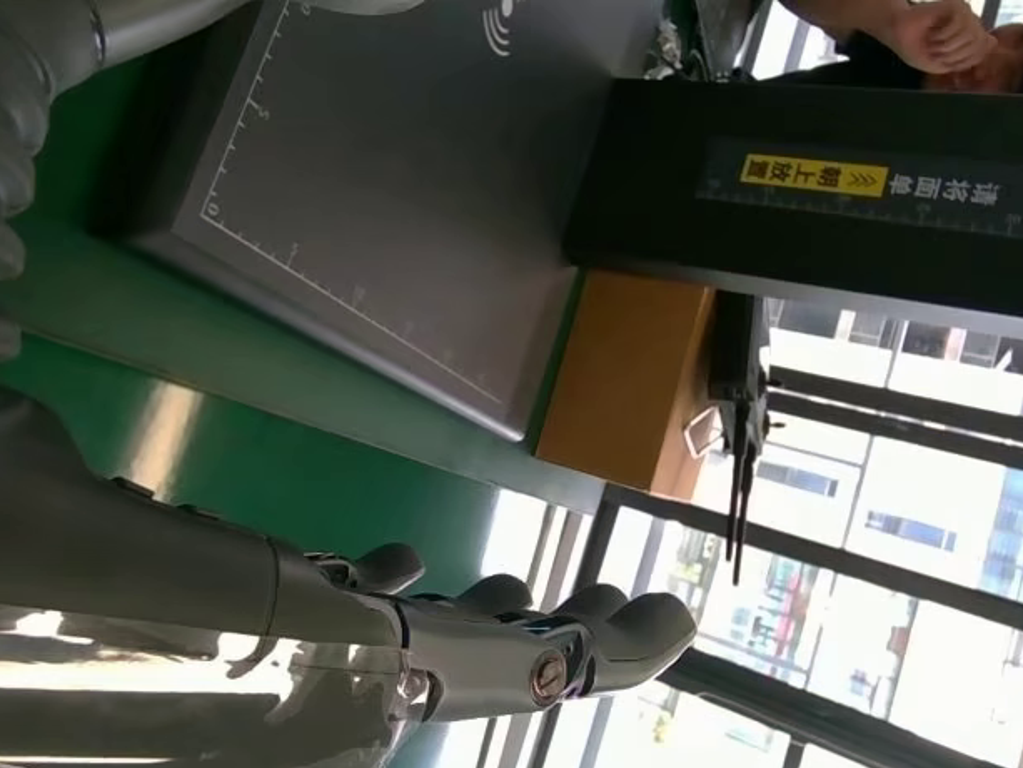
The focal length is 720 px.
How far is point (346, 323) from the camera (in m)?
0.36
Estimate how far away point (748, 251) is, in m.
0.51
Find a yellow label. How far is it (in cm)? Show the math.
Position in the image: (771, 171)
Opposite edges: (742, 168), (885, 182)
Apparent size = √((885 - 742)² + (182 - 168)²) = 144 px
True size ≈ 9.4 cm
Depth = focal length × true size / apparent size = 720 × 9.4 / 144 = 47.0 cm
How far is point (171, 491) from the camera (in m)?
0.35
